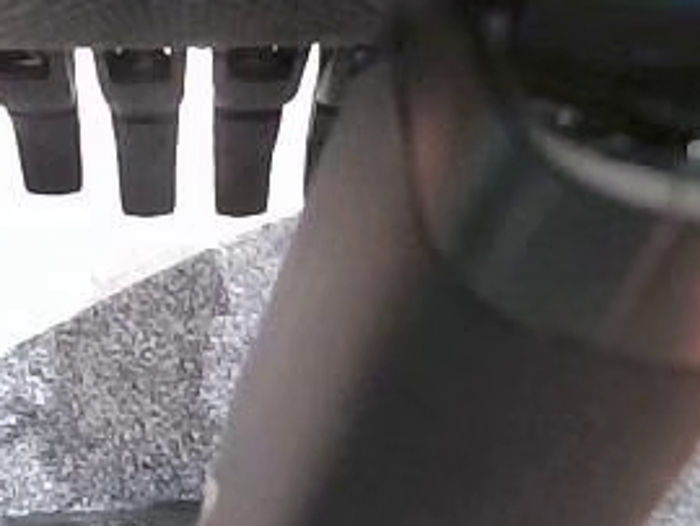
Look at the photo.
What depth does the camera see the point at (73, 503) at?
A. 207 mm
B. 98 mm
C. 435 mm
C

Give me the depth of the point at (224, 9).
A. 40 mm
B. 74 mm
B

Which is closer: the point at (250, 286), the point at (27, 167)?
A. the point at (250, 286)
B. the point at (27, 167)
B

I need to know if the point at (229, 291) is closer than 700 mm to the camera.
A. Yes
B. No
A

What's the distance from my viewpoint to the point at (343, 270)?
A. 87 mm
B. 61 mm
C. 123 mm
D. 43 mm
B

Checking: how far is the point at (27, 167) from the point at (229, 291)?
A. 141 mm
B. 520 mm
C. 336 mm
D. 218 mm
C

